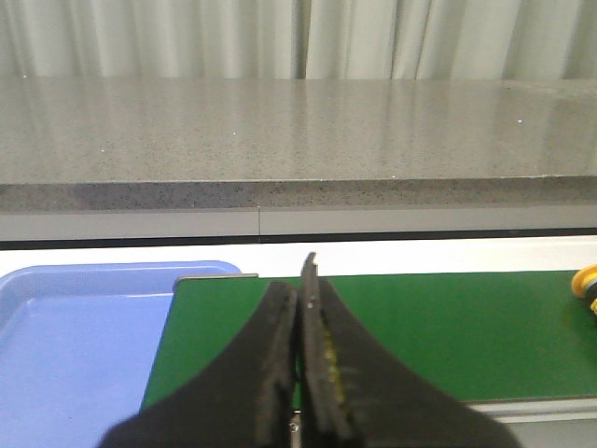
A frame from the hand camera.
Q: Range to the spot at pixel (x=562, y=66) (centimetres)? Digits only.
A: 117.7
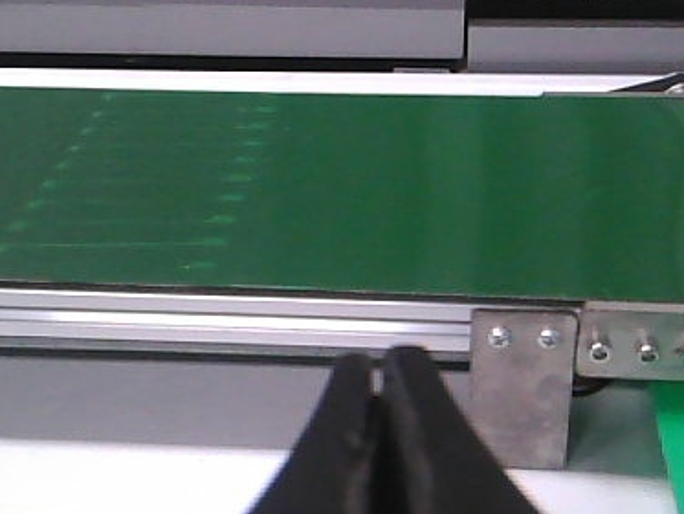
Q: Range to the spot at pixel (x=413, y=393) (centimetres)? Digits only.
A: 10.1
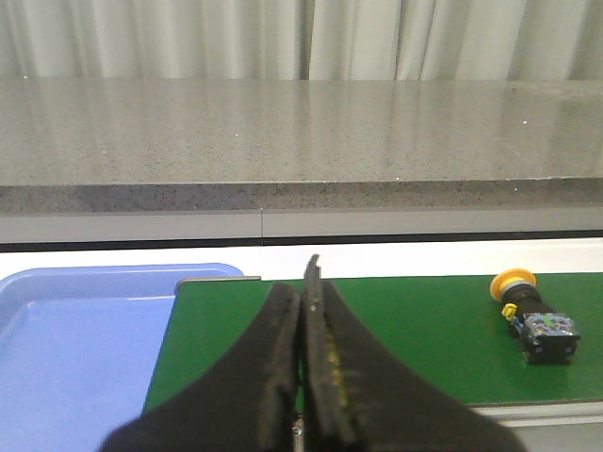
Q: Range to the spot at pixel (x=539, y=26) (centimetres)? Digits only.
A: 113.5
